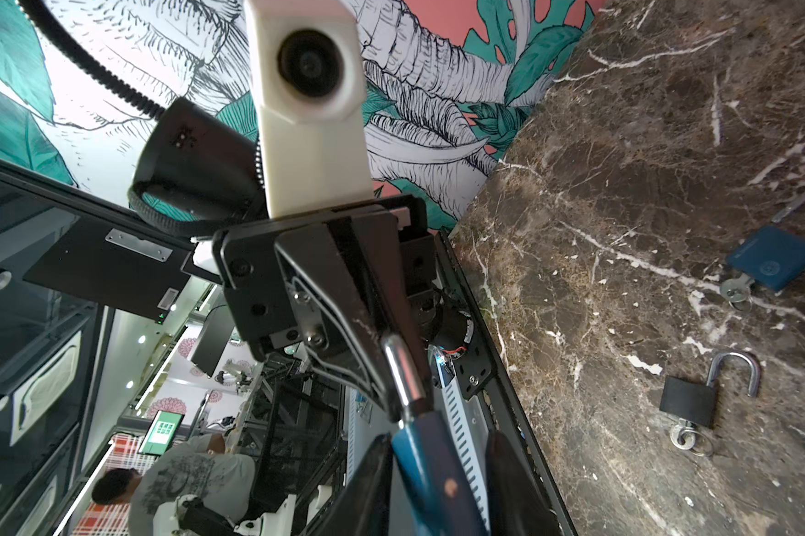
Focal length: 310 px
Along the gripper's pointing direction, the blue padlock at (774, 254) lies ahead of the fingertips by 14 cm.
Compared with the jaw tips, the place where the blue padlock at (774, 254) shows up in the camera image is higher.
